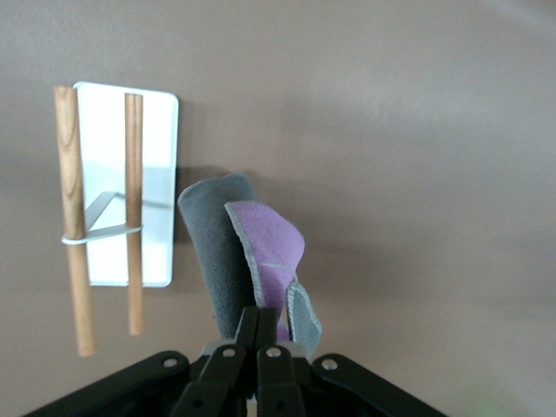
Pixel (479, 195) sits 0.492 m from the camera.
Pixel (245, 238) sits 0.183 m from the camera.
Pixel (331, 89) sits 0.401 m from the camera.
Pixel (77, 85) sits 0.345 m from the camera.
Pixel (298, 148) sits 0.419 m from the camera.
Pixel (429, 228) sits 0.496 m from the camera.
